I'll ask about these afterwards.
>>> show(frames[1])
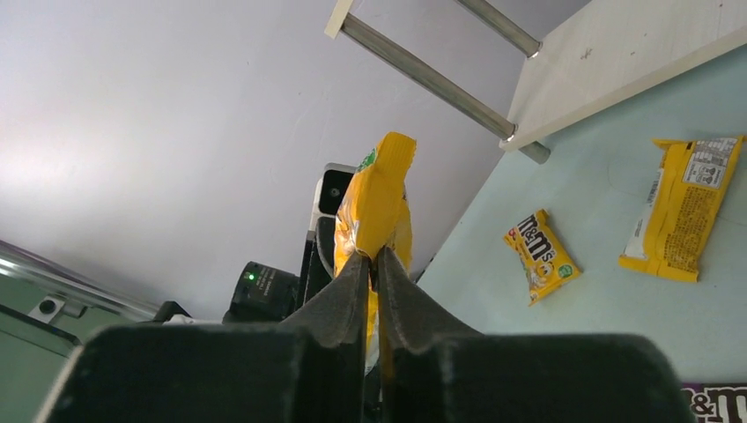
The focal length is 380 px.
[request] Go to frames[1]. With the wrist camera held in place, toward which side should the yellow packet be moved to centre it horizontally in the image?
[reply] Left.
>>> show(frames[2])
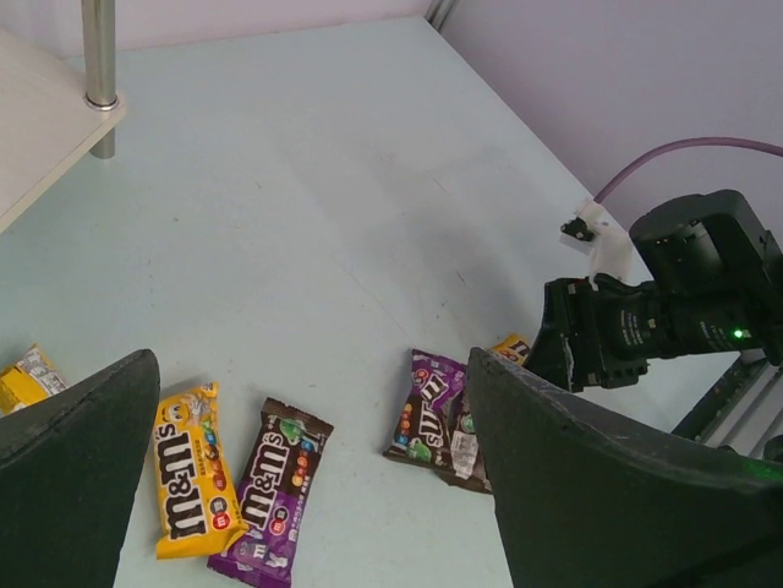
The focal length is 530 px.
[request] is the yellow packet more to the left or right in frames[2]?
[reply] Left.
